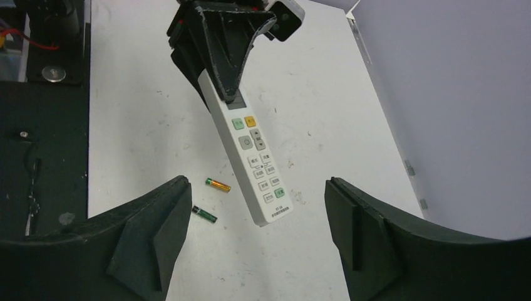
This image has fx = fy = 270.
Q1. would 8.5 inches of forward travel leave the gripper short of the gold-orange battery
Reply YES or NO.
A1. NO

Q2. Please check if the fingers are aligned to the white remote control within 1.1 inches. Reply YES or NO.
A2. NO

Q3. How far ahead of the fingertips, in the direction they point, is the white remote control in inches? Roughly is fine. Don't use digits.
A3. Two inches

